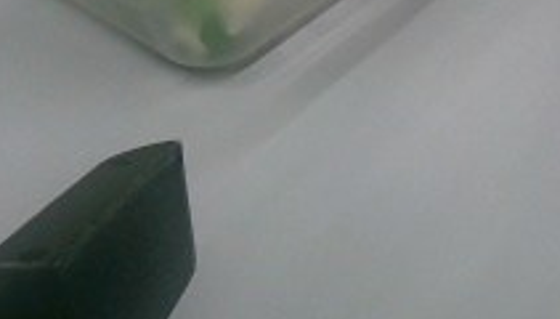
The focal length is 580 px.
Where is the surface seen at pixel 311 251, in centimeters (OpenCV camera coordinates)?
(1.0, 2.7, 16.8)

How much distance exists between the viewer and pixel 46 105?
222mm

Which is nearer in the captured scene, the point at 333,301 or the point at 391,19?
the point at 333,301

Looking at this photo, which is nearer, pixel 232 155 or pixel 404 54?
pixel 232 155

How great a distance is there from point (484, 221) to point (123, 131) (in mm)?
125

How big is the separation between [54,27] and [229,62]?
3.21 inches

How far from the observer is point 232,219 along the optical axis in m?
0.179

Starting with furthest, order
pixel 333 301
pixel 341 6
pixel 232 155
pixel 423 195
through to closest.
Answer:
pixel 341 6, pixel 232 155, pixel 423 195, pixel 333 301

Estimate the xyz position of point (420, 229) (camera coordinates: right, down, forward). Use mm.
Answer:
(42, 21, 168)

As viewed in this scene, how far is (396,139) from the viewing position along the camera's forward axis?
0.634 ft

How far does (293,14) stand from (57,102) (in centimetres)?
9.0

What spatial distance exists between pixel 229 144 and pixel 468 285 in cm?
9.2

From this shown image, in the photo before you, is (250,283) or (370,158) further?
(370,158)

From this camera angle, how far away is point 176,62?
22.1 cm

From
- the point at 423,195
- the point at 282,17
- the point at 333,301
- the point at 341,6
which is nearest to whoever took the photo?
the point at 333,301

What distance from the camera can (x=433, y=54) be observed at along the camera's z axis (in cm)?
22.1

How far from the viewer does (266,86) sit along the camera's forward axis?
218 mm

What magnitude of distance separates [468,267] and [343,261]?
36 mm

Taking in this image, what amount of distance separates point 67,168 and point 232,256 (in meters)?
0.066

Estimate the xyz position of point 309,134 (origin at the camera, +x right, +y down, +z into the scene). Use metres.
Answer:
(0.011, -0.009, 0.199)

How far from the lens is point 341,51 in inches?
8.95

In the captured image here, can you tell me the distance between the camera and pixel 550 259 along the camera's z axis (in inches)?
6.13

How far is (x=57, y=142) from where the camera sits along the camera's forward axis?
0.209 metres
